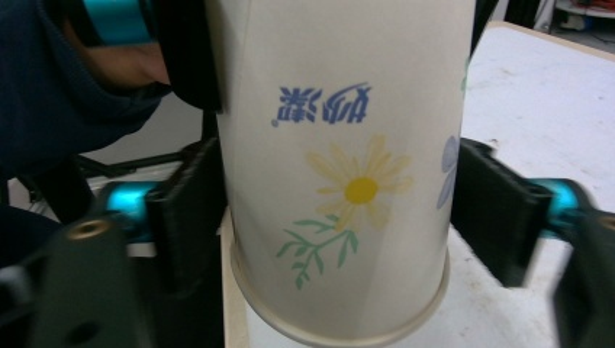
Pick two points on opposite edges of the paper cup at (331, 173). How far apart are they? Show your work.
Physical size ~ 6.2 cm
Edges: (226, 173), (454, 173)
Size in the image = 454 - 226 = 228 px
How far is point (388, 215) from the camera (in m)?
0.08
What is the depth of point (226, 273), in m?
0.23
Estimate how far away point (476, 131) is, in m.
0.33
